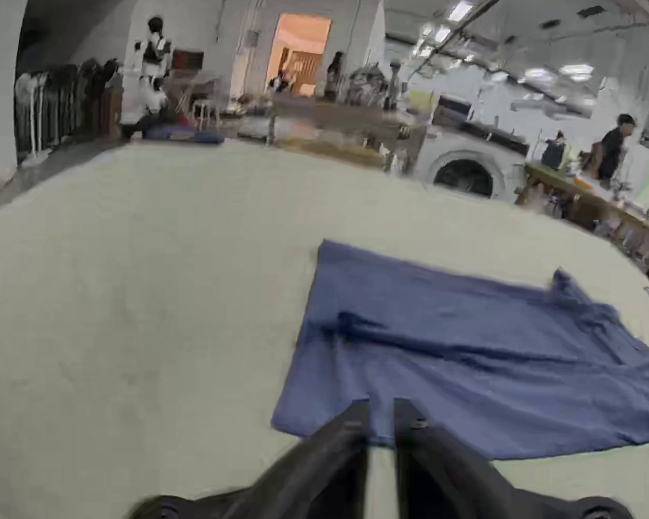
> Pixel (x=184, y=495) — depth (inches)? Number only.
6.4
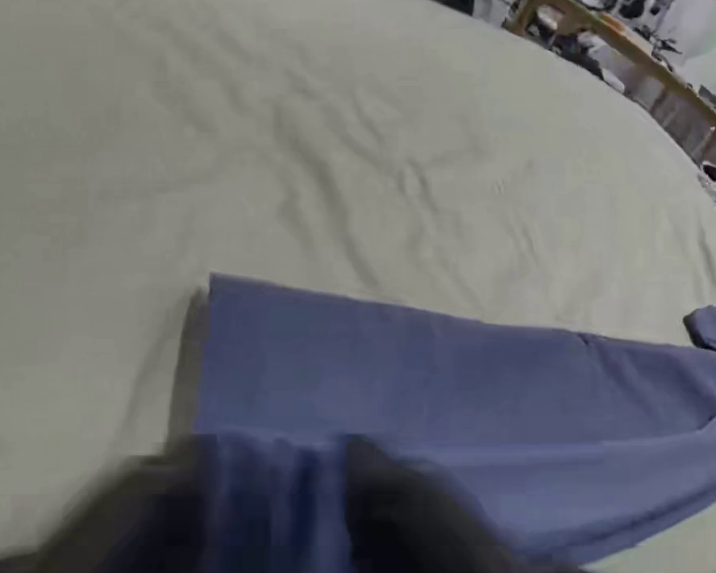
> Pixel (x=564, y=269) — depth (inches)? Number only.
13.6
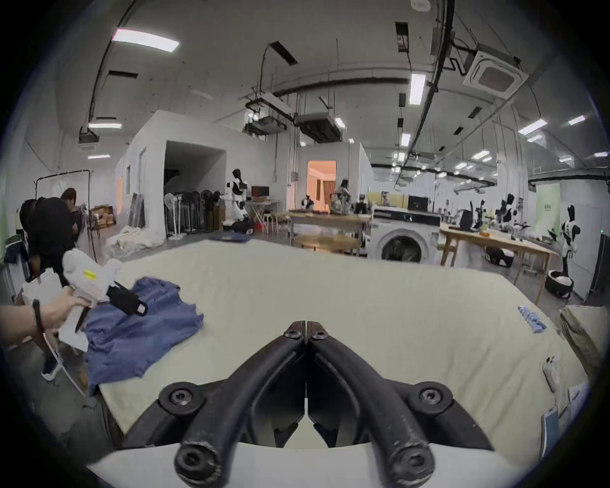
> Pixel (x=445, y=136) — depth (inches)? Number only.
223.1
